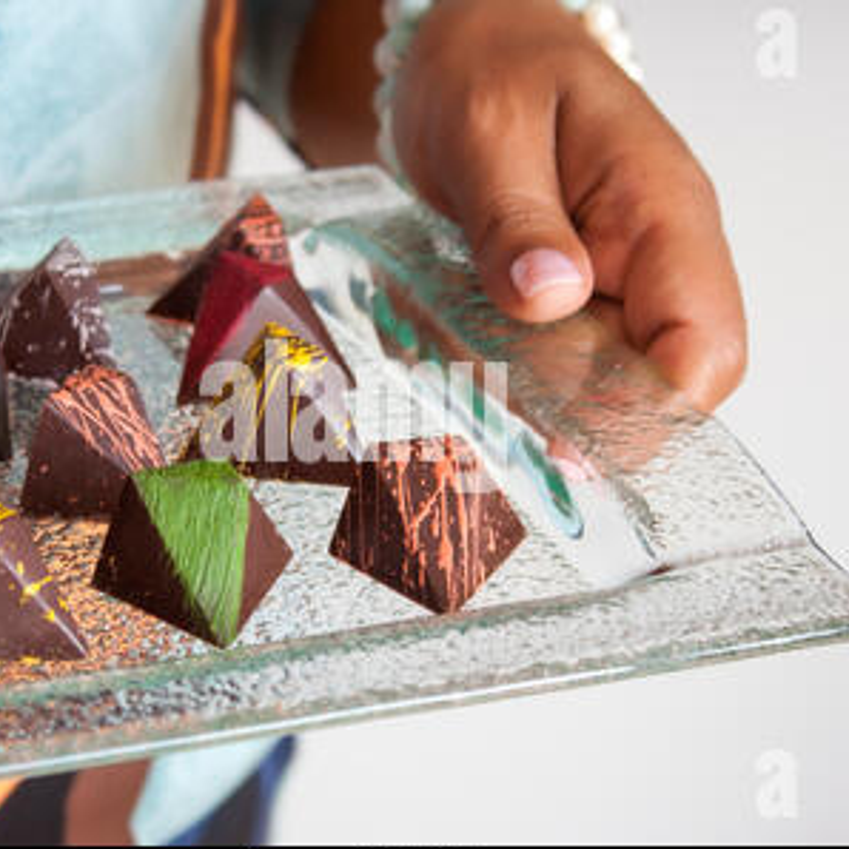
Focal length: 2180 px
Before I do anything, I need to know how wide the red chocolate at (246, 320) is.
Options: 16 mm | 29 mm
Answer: 29 mm
